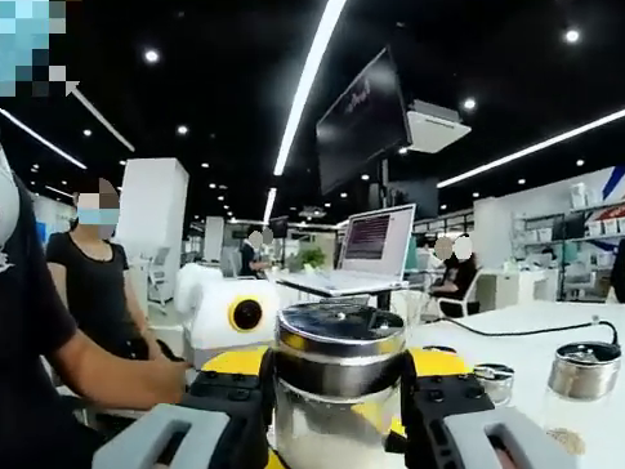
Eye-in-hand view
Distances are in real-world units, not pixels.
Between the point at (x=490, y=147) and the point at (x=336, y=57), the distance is 9.9ft.
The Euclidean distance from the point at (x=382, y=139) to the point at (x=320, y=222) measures 17.8ft.
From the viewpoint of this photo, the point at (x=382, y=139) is 2.4ft away.
